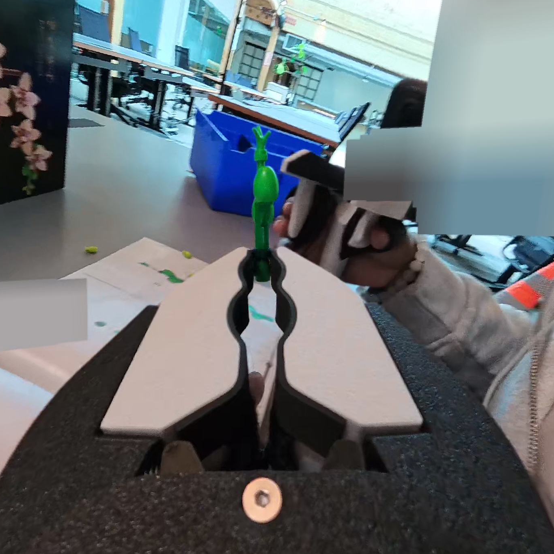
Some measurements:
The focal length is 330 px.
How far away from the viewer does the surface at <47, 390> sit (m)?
0.164 metres
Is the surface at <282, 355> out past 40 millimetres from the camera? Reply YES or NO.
YES
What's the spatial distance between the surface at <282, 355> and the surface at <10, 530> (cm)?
5.6 centimetres
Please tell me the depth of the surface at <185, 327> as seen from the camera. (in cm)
8.7 centimetres
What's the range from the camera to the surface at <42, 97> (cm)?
29.2 centimetres
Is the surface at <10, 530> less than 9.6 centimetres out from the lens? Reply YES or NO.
YES
